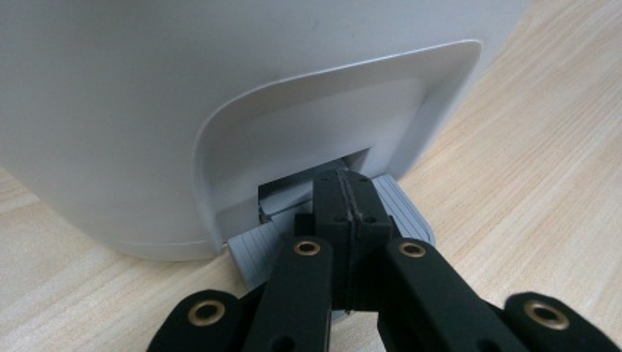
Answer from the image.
(1) Which object lies further away from the lens, the point at <245, 217> or the point at <565, 74>?
A) the point at <565, 74>
B) the point at <245, 217>
Solution: A
(2) camera to the pedal at <404, 204> distance pls
A) 20.2 centimeters
B) 39.5 centimeters
C) 10.3 centimeters
D) 77.1 centimeters
Solution: C
(3) Could you estimate how far the point at <571, 106> is from the camera?
A) 75.4 centimeters
B) 19.3 centimeters
C) 38.2 centimeters
D) 149.0 centimeters
Solution: B
(4) The point at <569, 57> is less than 10 centimeters from camera, true?
A) No
B) Yes
Solution: A
(5) If you stretched a string from the pedal at <404, 204> straight to the point at <569, 57>, how long would it be?
A) 88.9 centimeters
B) 44.6 centimeters
C) 22.4 centimeters
Solution: C
(6) For this image, is the camera closer to the point at <580, 253> or not, when compared with the point at <399, 239>?
A) Yes
B) No
Solution: B
(7) Not the pixel distance, the real one: how far is the point at <565, 74> from the point at <571, 106>?
A) 3.7 centimeters
B) 7.4 centimeters
C) 1.9 centimeters
D) 1.0 centimeters
Solution: A
